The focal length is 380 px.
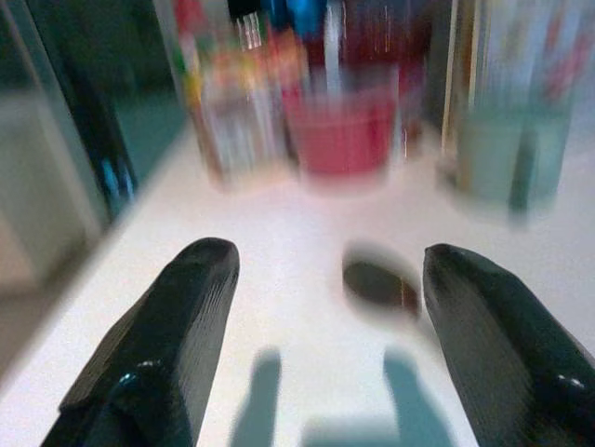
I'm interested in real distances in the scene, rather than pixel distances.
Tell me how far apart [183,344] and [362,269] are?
0.204 metres

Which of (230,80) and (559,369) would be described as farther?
(230,80)

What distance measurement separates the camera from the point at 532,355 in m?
0.060

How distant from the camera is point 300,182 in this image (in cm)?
43.0

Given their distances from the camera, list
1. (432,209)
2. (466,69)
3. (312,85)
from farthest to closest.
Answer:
1. (312,85)
2. (466,69)
3. (432,209)

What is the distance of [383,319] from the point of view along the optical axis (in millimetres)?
215

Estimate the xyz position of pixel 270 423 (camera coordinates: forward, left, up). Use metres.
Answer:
(0.170, 0.014, -0.090)

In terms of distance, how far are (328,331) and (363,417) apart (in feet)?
0.185

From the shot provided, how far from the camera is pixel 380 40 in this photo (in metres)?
0.441

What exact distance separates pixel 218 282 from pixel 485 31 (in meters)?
0.406

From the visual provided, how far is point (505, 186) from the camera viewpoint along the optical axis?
30.7 cm

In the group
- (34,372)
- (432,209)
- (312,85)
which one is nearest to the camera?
(34,372)

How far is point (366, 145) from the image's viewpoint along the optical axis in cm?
40.3

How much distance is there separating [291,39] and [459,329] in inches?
18.34

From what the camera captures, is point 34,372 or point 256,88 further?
point 256,88

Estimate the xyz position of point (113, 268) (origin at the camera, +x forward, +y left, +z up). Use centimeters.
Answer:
(32.6, 16.3, -3.8)

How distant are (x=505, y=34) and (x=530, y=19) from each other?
2.5 centimetres

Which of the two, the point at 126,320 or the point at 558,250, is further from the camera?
the point at 558,250

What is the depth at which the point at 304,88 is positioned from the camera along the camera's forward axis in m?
0.472

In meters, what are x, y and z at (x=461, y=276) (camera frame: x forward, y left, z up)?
(0.082, -0.035, -0.011)

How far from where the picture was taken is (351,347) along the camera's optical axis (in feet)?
0.661

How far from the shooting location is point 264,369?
0.649 ft

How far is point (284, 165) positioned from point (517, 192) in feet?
0.907
